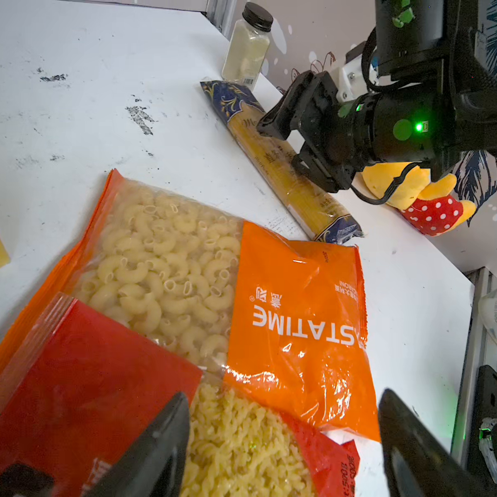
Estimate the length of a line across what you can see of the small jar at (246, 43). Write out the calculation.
Physical size ≈ 5.5 cm
Edge pixels: (231, 38), (266, 50)
Size in pixels = √((266 - 231)² + (50 - 38)²) = 37 px
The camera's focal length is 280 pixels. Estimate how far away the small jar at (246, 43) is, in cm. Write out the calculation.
Distance = focal length × physical size / size in pixels = 280 × 5.5 / 37 = 41.6 cm
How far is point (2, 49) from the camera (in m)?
0.295
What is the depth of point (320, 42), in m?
0.519
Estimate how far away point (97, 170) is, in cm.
27.2
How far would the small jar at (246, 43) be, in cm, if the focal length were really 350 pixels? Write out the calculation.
Distance = focal length × physical size / size in pixels = 350 × 5.5 / 37 = 52.0 cm
